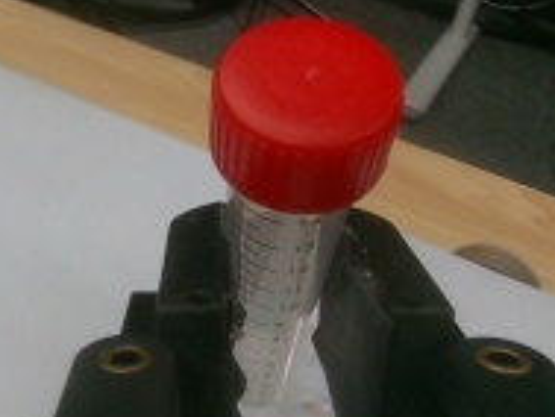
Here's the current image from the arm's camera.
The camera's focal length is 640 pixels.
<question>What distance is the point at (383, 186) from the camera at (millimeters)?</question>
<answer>The depth is 398 millimeters.</answer>
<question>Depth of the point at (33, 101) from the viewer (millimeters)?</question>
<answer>I'd estimate 387 millimeters.</answer>
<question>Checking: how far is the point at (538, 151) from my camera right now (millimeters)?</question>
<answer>About 1397 millimeters.</answer>
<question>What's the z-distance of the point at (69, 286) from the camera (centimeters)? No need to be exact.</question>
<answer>I'd estimate 30 centimeters.</answer>
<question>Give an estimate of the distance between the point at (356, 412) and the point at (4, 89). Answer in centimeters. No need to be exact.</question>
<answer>It comes to 37 centimeters.</answer>
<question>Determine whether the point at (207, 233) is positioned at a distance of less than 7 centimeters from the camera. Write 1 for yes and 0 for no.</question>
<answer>0</answer>
